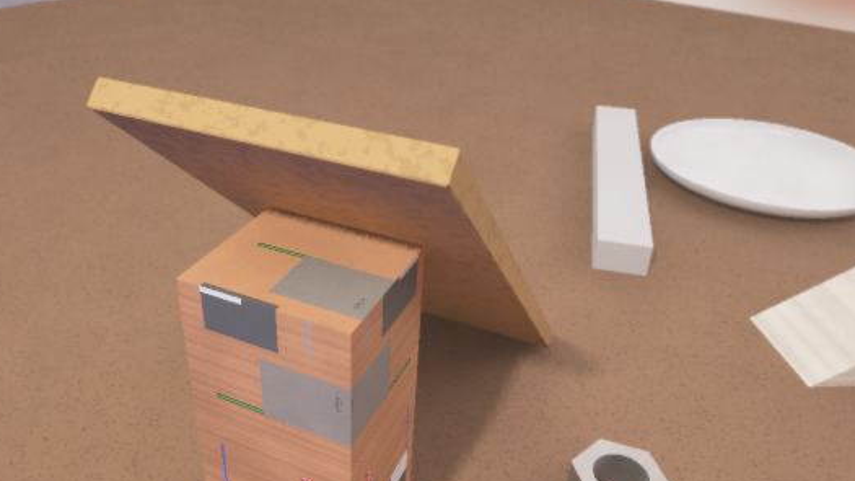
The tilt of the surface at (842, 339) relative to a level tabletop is 33°.
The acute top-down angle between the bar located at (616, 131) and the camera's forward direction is 9°.
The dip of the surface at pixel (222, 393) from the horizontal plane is 90°.
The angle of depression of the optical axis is 30°.
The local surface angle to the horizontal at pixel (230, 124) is 46°.
